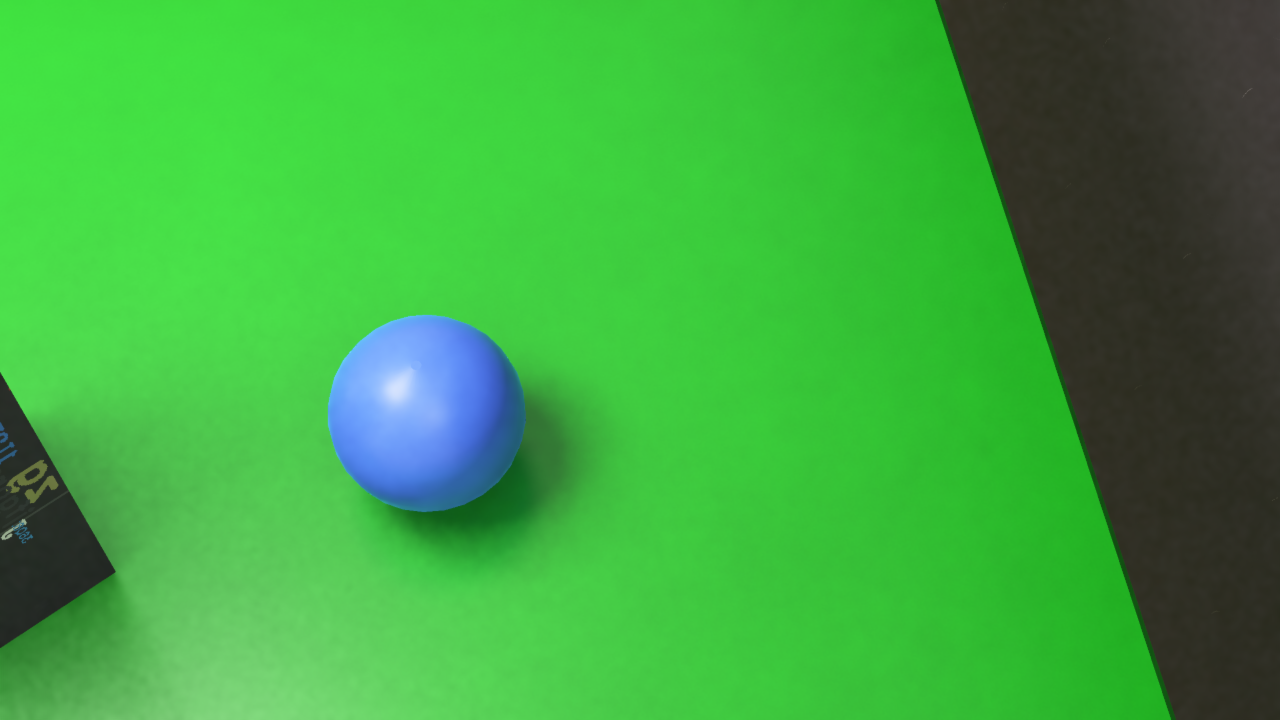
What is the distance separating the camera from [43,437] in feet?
2.15

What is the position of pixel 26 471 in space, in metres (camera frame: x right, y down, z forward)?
(-0.160, 0.029, 0.564)

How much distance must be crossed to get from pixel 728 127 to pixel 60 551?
252 millimetres

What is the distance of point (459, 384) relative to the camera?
59.9 cm

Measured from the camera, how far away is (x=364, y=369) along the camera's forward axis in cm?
60.3

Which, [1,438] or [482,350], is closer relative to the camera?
[1,438]

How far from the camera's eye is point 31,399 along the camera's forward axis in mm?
661

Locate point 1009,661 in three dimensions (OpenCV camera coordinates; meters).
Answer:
(0.105, 0.085, 0.612)

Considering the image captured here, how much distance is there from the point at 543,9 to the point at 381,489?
20.2 centimetres

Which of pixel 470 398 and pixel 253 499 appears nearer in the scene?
pixel 470 398

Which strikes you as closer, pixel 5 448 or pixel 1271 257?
pixel 5 448

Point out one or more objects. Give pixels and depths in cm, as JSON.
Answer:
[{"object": "ball", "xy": [426, 413], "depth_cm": 59.5}]

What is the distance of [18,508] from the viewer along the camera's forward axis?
575mm

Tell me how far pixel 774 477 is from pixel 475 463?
0.10 metres

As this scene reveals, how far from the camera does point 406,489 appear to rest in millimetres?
605

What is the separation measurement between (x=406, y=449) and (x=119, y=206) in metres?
0.16

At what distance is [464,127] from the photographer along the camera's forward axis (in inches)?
27.86

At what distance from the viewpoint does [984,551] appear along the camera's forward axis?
629 millimetres
